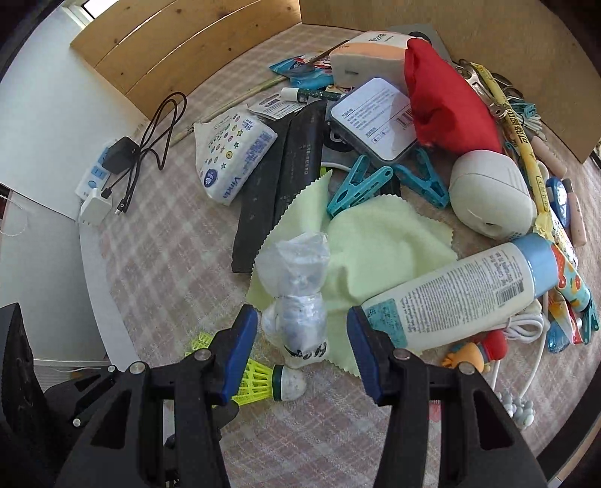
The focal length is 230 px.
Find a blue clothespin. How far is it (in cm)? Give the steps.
Pixel: (355, 190)
Endpoints: (344, 181), (370, 198)
Apparent size = √((370 - 344)² + (198 - 181)²) = 31 px
Physical size ≈ 2.3 cm
Depth = focal length × physical size / apparent size = 230 × 2.3 / 31 = 17.1 cm
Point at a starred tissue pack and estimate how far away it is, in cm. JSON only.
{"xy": [232, 143], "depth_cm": 16.4}
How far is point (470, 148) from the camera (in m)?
0.112
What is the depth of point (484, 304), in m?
0.097
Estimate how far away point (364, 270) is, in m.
0.140
